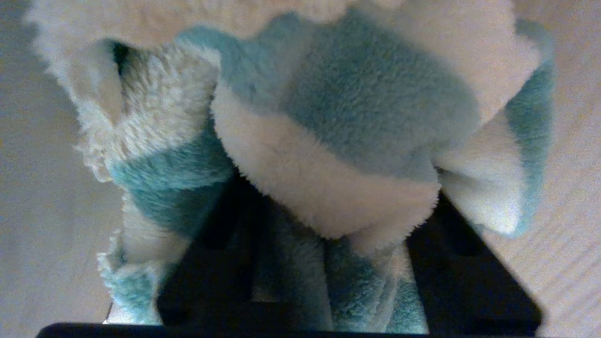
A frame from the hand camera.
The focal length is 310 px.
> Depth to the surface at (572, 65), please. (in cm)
The surface at (572, 65) lies at roughly 14.3 centimeters from the camera.
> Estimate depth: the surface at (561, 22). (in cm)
The surface at (561, 22) lies at roughly 13.6 centimeters from the camera.
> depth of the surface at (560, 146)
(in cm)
In camera coordinates, the surface at (560, 146) has a depth of 15.5 centimeters.
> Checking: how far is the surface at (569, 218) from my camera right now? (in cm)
The surface at (569, 218) lies at roughly 16.8 centimeters from the camera.
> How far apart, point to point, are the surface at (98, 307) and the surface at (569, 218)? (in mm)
As the crow flies, the surface at (98, 307) to the surface at (569, 218) is 284 millimeters.
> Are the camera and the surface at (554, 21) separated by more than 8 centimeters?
yes
